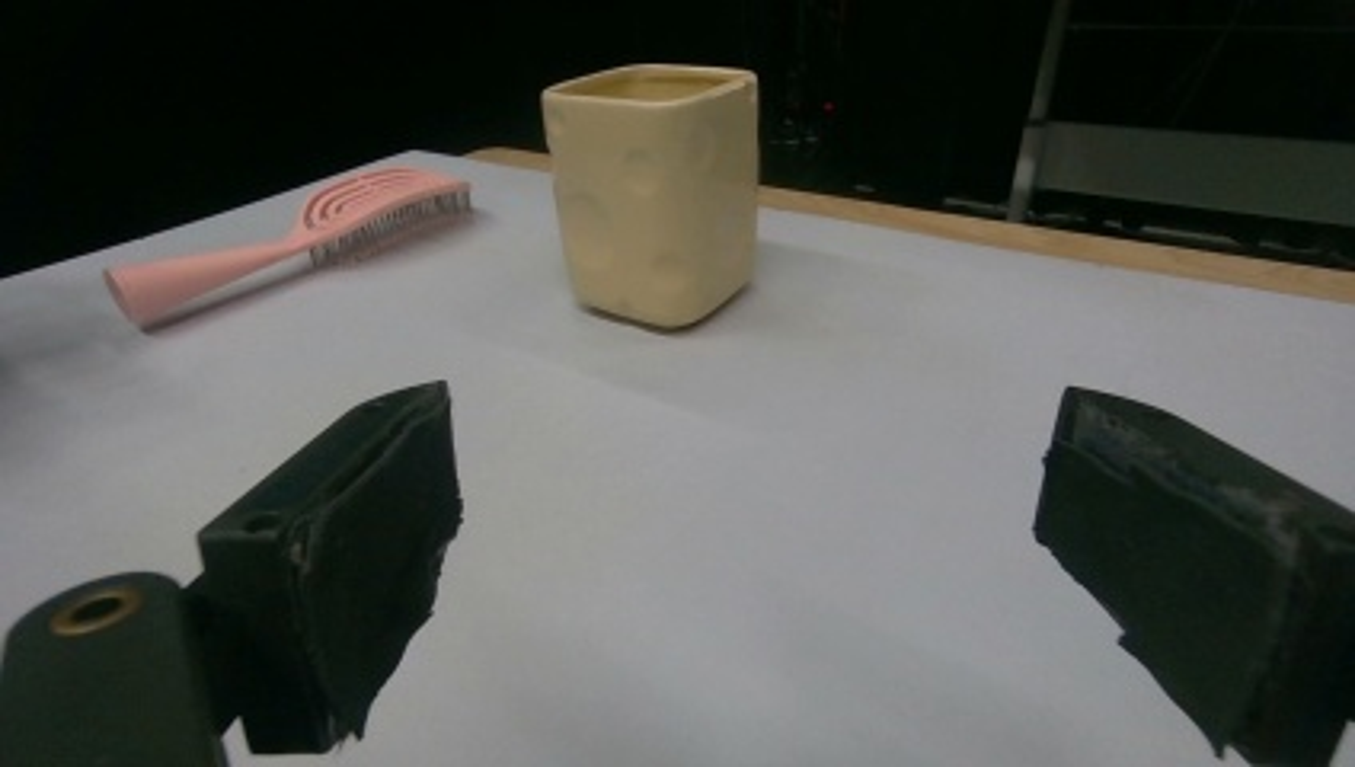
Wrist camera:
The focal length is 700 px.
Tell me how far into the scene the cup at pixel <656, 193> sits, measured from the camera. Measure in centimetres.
The depth is 30.2 centimetres.

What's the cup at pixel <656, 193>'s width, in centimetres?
Something like 10.1 centimetres.

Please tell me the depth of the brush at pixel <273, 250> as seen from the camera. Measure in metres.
Roughly 0.413 metres from the viewpoint.

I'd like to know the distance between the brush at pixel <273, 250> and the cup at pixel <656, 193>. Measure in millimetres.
257 millimetres

